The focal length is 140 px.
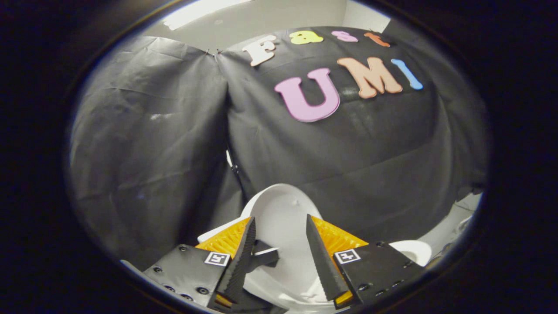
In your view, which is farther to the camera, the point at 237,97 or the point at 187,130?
the point at 237,97

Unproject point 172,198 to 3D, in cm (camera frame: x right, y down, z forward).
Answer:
(-36.2, 13.5, 35.3)

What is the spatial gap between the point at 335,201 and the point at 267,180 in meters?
0.361

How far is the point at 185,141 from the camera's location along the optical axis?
18.29 inches

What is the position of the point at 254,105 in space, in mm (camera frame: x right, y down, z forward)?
(-153, -358, 715)

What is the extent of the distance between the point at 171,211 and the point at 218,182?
0.895ft

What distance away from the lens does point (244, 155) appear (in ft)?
2.324

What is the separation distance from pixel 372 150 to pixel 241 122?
27.26 inches

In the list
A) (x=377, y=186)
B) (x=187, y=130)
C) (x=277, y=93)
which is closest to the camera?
(x=187, y=130)

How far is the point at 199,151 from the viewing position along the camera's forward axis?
1.678 ft

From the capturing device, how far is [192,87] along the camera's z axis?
54.3 cm

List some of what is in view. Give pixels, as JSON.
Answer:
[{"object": "pale strip", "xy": [454, 223]}]

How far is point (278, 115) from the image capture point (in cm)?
68.9

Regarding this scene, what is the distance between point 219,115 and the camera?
643 mm

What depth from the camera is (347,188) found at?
628 millimetres

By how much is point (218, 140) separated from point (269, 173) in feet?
1.030

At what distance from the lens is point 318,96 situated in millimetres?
629

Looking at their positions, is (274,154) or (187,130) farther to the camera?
(274,154)
